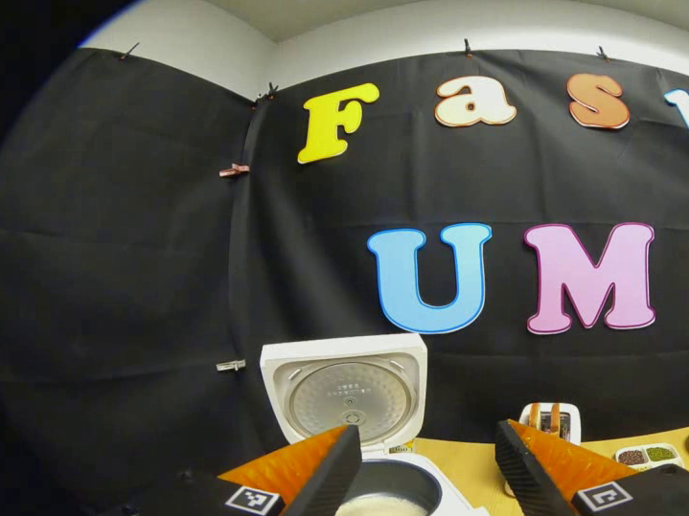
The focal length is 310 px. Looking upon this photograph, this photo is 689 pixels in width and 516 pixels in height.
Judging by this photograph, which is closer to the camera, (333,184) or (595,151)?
(595,151)

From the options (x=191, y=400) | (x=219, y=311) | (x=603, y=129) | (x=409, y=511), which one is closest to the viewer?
(x=409, y=511)

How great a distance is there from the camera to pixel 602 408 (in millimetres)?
478

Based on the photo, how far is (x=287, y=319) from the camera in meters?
0.95

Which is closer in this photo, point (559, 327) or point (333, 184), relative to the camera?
point (559, 327)

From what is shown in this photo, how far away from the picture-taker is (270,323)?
96.5 centimetres

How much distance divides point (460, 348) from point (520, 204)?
0.46 metres

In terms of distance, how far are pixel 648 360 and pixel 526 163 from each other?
2.242 feet

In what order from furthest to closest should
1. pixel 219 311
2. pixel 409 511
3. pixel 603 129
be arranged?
pixel 219 311 > pixel 603 129 > pixel 409 511

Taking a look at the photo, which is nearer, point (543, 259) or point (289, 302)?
point (543, 259)

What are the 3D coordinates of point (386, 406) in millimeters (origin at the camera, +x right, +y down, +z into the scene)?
(57, 268, 433)

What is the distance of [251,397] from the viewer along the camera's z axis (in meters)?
0.94

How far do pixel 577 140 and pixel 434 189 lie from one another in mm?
443

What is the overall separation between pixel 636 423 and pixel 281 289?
1.16 metres

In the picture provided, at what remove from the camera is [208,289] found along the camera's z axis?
37.09 inches

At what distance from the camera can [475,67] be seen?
0.76 metres

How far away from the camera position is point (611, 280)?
1.727 ft

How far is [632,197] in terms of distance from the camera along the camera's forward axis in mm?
507

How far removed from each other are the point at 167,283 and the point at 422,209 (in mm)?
785

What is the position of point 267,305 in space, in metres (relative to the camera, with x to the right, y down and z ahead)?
(-0.257, 0.170, 0.978)

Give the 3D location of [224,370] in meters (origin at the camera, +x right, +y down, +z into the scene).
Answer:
(-0.423, 0.406, 0.914)

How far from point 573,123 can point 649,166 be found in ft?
0.85

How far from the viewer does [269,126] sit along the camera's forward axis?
3.628 ft
